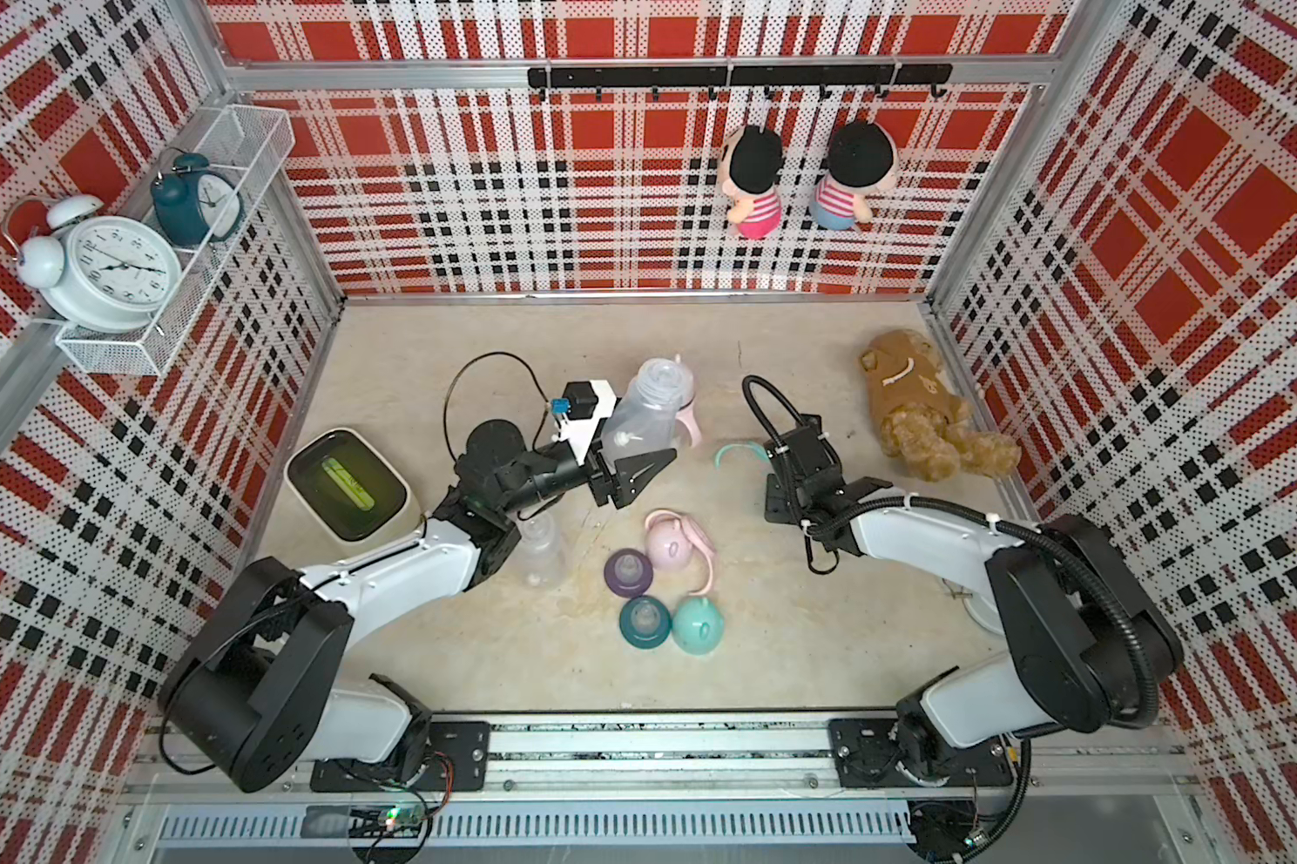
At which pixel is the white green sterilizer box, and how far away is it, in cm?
(352, 492), 91.6 cm
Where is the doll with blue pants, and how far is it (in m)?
(863, 157), 0.939 m
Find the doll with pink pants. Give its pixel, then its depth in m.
(750, 166), 0.960 m
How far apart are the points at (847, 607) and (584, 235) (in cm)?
75.7
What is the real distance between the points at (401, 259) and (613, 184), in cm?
44.3
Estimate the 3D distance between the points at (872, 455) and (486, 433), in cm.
68.1
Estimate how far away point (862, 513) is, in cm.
63.2
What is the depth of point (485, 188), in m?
1.105
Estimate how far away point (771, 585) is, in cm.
89.2
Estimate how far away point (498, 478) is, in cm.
62.4
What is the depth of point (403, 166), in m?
1.061
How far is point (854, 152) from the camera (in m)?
0.938
